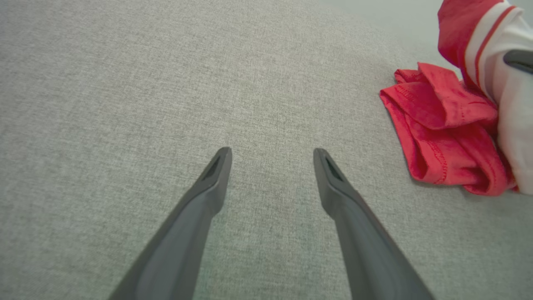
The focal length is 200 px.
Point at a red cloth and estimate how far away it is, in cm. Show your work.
Position in the image: (444, 117)
Edges: (422, 63), (474, 193)
Size in pixels = √((474 - 422)² + (193 - 63)²) = 140 px
Actual size ≈ 11.5 cm
Depth = focal length · actual size / size in pixels = 200 · 11.5 / 140 = 16.4 cm
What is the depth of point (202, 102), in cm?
14.0
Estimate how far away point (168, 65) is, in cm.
15.1
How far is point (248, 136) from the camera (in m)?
0.14
